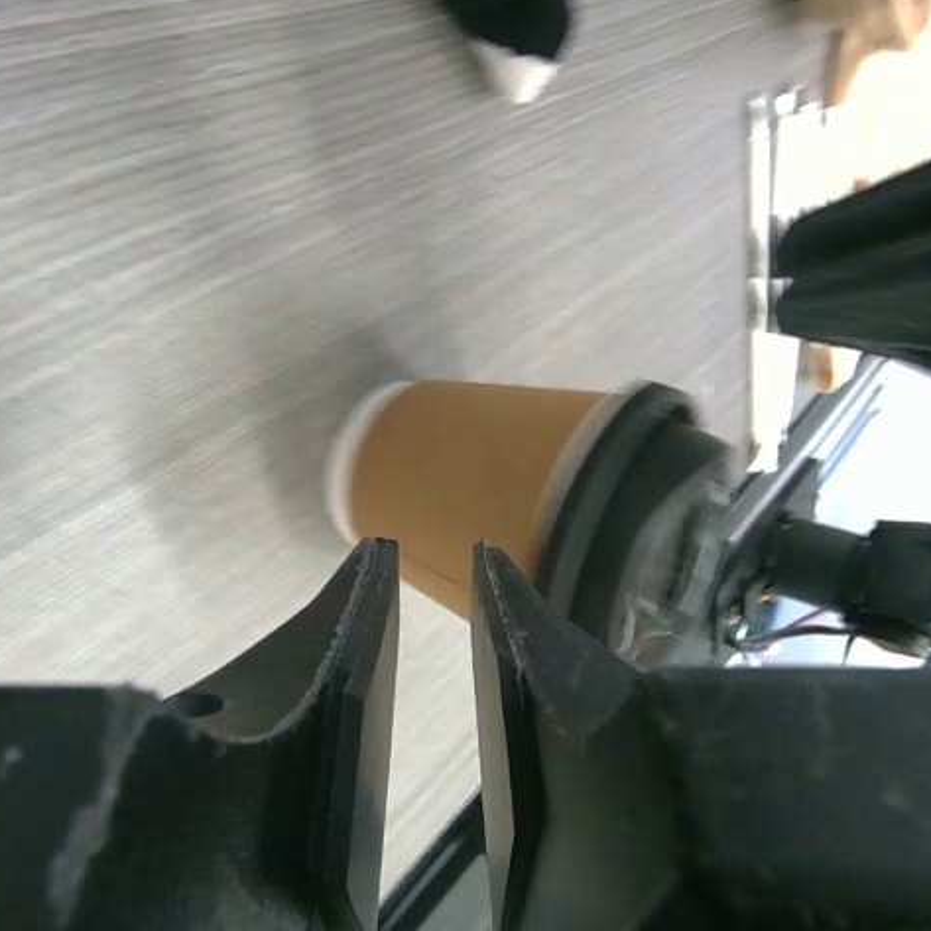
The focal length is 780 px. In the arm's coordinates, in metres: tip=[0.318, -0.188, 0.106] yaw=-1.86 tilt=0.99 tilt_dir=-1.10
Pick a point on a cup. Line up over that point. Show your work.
Cup: pixel (455, 469)
Where the gripper would land: (183, 470)
Offset right in the picture ≈ 0.051 m
Offset up in the picture ≈ 0.000 m
Picture right, in the arm's axes = (cos(yaw), sin(yaw)) = (cos(-1.86), sin(-1.86)) = (-0.285, -0.958)
Picture up, in the arm's axes = (-sin(yaw), cos(yaw)) = (0.958, -0.285)
Move = offset right · picture right + offset up · picture up = 0.051 · (-0.285, -0.958) + 0.000 · (0.958, -0.285) = (-0.015, -0.049) m
New position = tip + move = (0.318, -0.188) + (-0.015, -0.049) = (0.303, -0.237) m
Distance to move = √((-0.015)² + (-0.049)²) = 0.051 m
Lined up before the move (within 0.02 m)? 0.051 ≥ 0.02, so no
